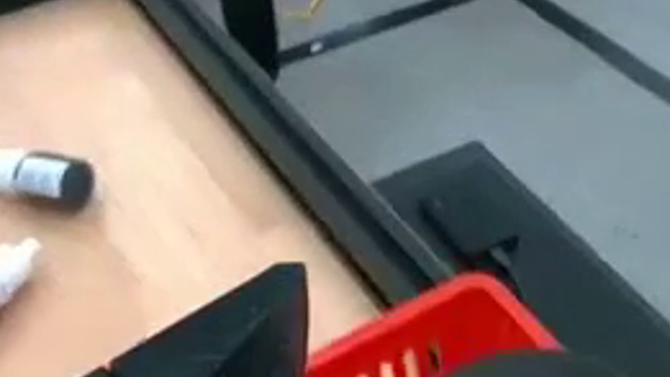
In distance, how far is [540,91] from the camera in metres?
1.78

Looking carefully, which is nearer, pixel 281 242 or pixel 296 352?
pixel 296 352

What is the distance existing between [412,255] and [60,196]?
5.40 inches

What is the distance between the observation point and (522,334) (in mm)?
203

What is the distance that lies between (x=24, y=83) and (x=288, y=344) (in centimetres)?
34.2

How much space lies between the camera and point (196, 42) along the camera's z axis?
1.279 ft

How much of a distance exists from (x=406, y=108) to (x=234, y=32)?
125.4 cm

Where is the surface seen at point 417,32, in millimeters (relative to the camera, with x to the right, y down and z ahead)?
(202, -378, 1988)

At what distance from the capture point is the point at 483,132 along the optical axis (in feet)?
5.56

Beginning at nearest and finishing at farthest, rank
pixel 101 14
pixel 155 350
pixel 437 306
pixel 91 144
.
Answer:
pixel 155 350 < pixel 437 306 < pixel 91 144 < pixel 101 14

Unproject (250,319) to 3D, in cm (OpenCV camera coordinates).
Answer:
(-0.8, 1.3, 8.8)

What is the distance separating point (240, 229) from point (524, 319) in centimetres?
14.3

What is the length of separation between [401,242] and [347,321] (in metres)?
0.03

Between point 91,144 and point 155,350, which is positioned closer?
point 155,350

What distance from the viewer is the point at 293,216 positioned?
0.32 metres

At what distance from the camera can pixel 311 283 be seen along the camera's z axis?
0.978 feet

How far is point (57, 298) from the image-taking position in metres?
0.30

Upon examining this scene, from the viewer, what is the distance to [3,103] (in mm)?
392

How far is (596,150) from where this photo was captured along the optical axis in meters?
1.62

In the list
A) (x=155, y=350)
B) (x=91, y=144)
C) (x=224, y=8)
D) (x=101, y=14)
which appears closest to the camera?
(x=155, y=350)

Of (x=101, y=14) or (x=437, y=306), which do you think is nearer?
(x=437, y=306)

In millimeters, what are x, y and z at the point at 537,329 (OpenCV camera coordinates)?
(51, 35, 204)

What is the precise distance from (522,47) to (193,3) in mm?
1603
